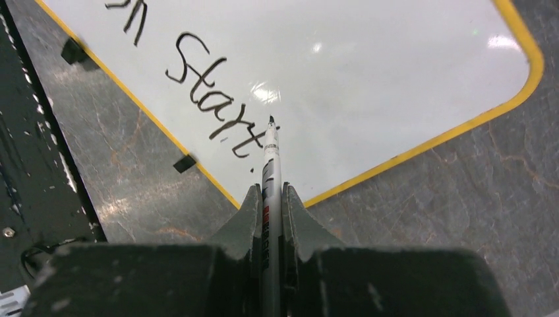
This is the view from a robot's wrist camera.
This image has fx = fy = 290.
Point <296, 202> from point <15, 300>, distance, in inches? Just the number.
15.5
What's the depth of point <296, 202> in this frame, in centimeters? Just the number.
11.3
